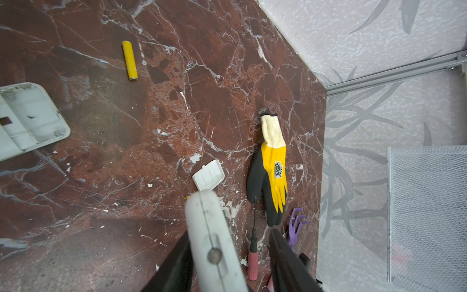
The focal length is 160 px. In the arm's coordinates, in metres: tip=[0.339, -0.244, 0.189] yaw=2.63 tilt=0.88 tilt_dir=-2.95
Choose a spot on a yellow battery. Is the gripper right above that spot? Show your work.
Yellow battery: pixel (125, 44)
Where the gripper would land: (142, 191)
Offset right in the picture ≈ -0.025 m
Offset up in the picture ≈ 0.177 m
Picture right, in the arm's axes = (cos(yaw), sin(yaw)) = (cos(2.63), sin(2.63)) = (-0.872, 0.490)
Picture up, in the arm's axes = (-sin(yaw), cos(yaw)) = (-0.490, -0.872)
Move = offset right × picture right + offset up × picture up = -0.025 × (-0.872, 0.490) + 0.177 × (-0.490, -0.872) = (-0.065, -0.167) m
Goal = tip + move = (0.339, -0.244) + (-0.065, -0.167) = (0.274, -0.411) m
Length of the move = √((-0.065)² + (-0.167)²) = 0.179 m
Lined up (within 0.02 m)? 0.179 ≥ 0.02, so no
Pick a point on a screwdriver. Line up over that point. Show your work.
Screwdriver: pixel (253, 240)
Where the gripper would land: (142, 191)
Offset right in the picture ≈ 0.214 m
Offset up in the picture ≈ -0.125 m
Picture right, in the arm's axes = (cos(yaw), sin(yaw)) = (cos(2.63), sin(2.63)) = (-0.872, 0.490)
Picture up, in the arm's axes = (-sin(yaw), cos(yaw)) = (-0.490, -0.872)
Move = offset right × picture right + offset up × picture up = 0.214 × (-0.872, 0.490) + (-0.125) × (-0.490, -0.872) = (-0.125, 0.214) m
Goal = tip + move = (0.339, -0.244) + (-0.125, 0.214) = (0.214, -0.030) m
Length of the move = √((-0.125)² + 0.214²) = 0.248 m
Lined up already (within 0.02 m)? 0.248 ≥ 0.02, so no
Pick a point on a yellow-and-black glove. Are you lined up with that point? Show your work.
Yellow-and-black glove: pixel (266, 175)
Where the gripper would land: (142, 191)
Offset right in the picture ≈ 0.244 m
Offset up in the picture ≈ 0.002 m
Picture right, in the arm's axes = (cos(yaw), sin(yaw)) = (cos(2.63), sin(2.63)) = (-0.872, 0.490)
Picture up, in the arm's axes = (-sin(yaw), cos(yaw)) = (-0.490, -0.872)
Move = offset right × picture right + offset up × picture up = 0.244 × (-0.872, 0.490) + 0.002 × (-0.490, -0.872) = (-0.214, 0.118) m
Goal = tip + move = (0.339, -0.244) + (-0.214, 0.118) = (0.125, -0.126) m
Length of the move = √((-0.214)² + 0.118²) = 0.244 m
Lined up (within 0.02 m)? 0.244 ≥ 0.02, so no
